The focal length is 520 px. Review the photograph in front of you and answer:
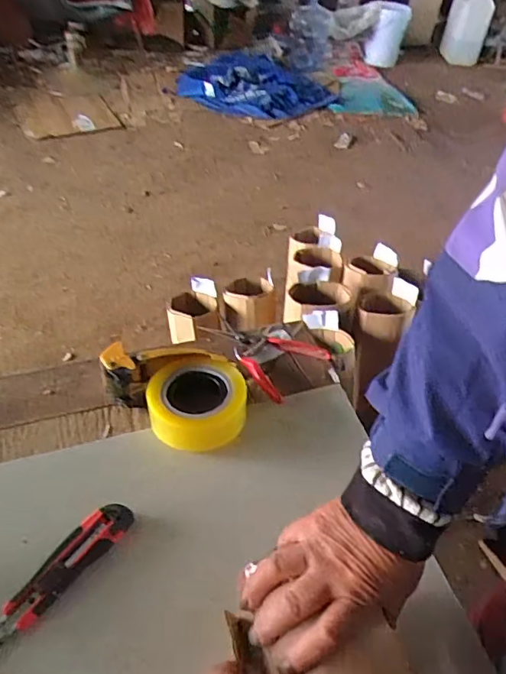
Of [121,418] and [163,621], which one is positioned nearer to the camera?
[163,621]

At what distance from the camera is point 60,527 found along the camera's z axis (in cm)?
54.3

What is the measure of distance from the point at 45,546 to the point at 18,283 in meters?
1.568

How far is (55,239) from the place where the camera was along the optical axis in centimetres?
210.5

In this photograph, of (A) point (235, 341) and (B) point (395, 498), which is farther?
(A) point (235, 341)

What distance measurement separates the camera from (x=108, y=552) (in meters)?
0.525

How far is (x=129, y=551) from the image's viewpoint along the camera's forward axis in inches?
20.87

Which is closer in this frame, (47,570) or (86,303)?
(47,570)

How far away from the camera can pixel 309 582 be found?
1.289 ft

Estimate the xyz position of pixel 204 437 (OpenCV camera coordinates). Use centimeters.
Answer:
(-5.6, 11.5, 59.4)

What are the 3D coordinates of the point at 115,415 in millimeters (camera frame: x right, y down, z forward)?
(-176, 100, 663)

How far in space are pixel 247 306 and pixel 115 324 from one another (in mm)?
754

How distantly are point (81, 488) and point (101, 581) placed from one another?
0.336 ft

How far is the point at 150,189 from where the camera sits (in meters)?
2.530

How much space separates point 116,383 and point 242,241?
1.651 metres

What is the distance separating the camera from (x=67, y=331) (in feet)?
5.890

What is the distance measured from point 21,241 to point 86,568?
1836mm

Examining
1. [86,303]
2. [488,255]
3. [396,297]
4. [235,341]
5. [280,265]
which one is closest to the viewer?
[488,255]

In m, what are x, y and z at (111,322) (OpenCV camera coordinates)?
(-0.502, -0.050, 1.833)

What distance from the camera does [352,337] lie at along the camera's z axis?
1159mm

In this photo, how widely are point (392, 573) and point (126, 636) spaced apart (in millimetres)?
264

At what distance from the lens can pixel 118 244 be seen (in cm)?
211.9

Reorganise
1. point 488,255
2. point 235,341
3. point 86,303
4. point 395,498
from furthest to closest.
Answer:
point 86,303 > point 235,341 > point 395,498 > point 488,255
